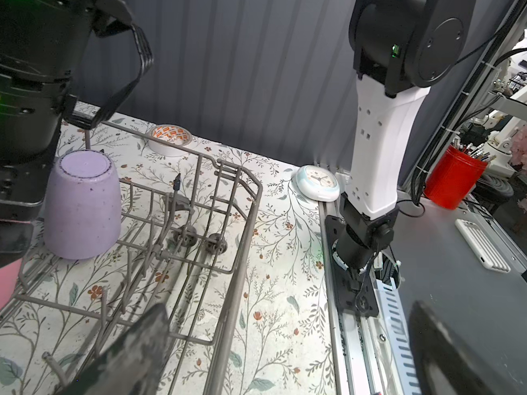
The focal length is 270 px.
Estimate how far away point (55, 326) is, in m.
0.296
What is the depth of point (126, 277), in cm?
36.0
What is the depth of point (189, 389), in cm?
28.9
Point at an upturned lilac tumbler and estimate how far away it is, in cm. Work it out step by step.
Pixel: (81, 205)
Endpoints: (82, 150), (82, 259)
Apparent size = 259 − 150 = 109 px
Real size ≈ 12.1 cm
Depth = focal length × real size / apparent size = 270 × 12.1 / 109 = 30.0 cm
